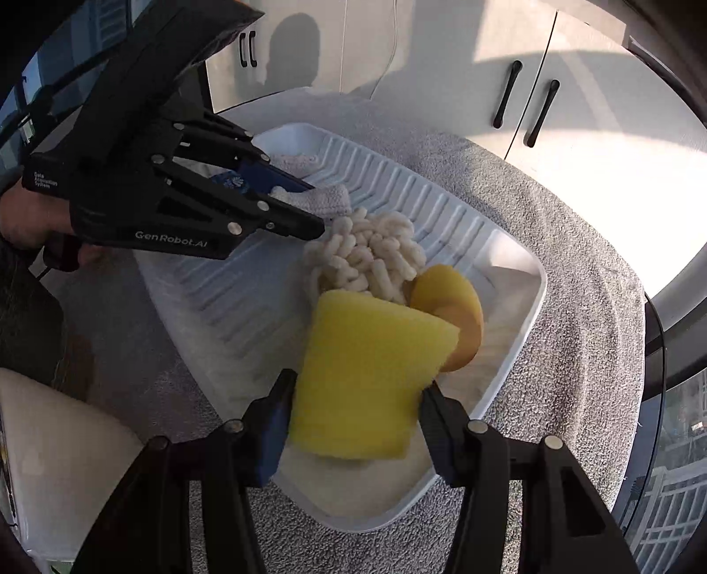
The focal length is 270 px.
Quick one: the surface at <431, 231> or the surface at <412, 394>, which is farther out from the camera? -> The surface at <431, 231> is farther.
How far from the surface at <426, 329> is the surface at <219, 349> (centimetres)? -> Around 11.1 centimetres.
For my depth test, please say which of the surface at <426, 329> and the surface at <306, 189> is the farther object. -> The surface at <306, 189> is further away.
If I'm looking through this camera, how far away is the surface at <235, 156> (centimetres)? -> Looks like 14.1 centimetres.
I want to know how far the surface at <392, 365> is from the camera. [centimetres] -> 9.6 centimetres.
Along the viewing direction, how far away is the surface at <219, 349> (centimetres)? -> About 13.7 centimetres.
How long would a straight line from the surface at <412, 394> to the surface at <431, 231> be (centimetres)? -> They're about 13.9 centimetres apart.
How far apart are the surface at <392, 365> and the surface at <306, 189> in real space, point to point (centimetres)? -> I get 13.1 centimetres.
